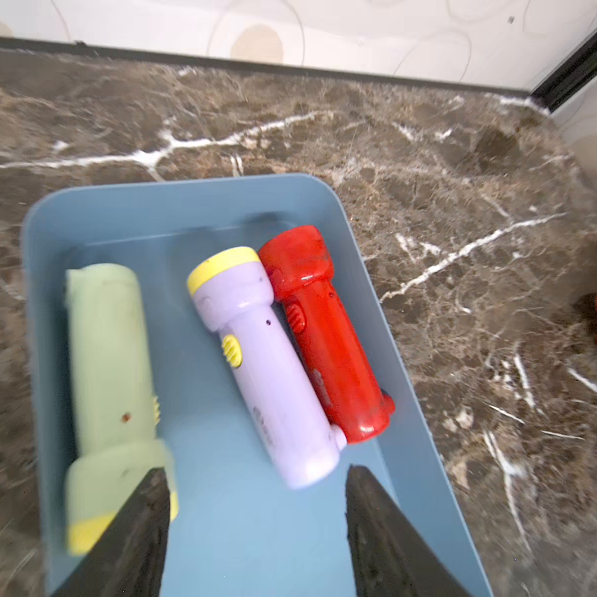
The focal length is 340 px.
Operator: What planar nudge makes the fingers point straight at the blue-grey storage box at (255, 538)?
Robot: 0.0 inches to the left; 4.0 inches down
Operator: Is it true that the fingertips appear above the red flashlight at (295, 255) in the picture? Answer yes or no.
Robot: No
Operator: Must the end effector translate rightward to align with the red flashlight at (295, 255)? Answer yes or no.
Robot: Yes
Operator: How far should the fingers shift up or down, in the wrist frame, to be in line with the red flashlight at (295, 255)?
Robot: 0.7 inches up
